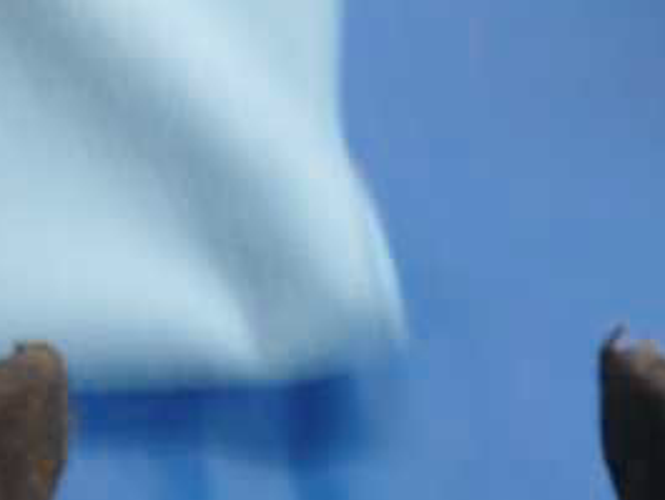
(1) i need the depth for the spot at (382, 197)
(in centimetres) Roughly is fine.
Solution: 37
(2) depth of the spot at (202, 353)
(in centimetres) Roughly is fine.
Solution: 34
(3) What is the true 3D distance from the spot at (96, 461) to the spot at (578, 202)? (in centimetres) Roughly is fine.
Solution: 13
